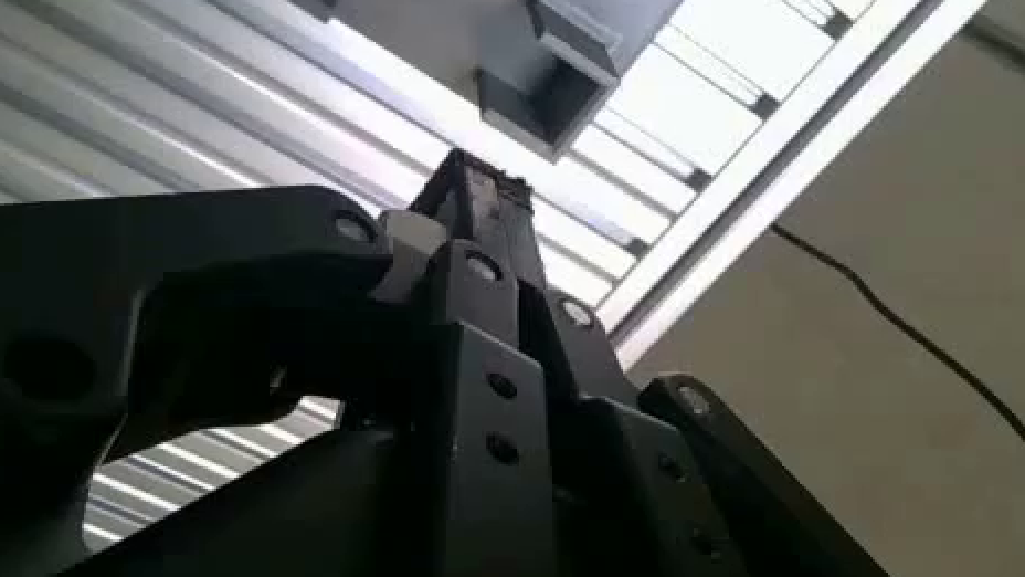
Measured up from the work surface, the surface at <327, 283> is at 23.8 centimetres.
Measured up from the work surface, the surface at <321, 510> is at 26.9 centimetres.
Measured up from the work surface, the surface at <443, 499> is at 27.1 centimetres.
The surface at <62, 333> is 26.4 centimetres above the work surface.
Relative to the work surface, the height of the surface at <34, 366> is 26.6 centimetres.
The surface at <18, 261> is 25.7 centimetres above the work surface.
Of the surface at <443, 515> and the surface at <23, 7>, the surface at <23, 7> is lower.
